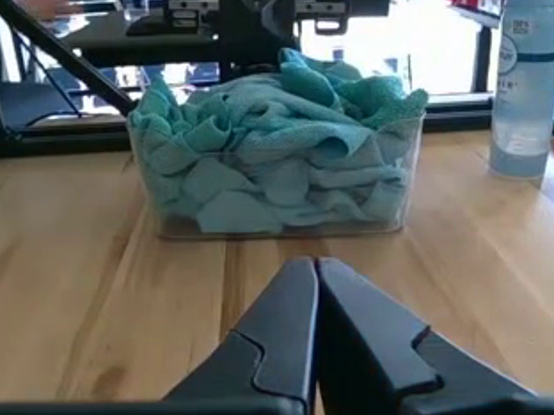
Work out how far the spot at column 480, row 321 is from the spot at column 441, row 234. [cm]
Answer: 12.6 cm.
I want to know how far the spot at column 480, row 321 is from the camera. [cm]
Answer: 39.6 cm.
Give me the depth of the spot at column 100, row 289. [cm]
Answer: 45.0 cm.
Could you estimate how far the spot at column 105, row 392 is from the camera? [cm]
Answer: 34.6 cm.
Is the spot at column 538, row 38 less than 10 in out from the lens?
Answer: No.
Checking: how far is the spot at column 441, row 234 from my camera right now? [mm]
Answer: 510 mm.
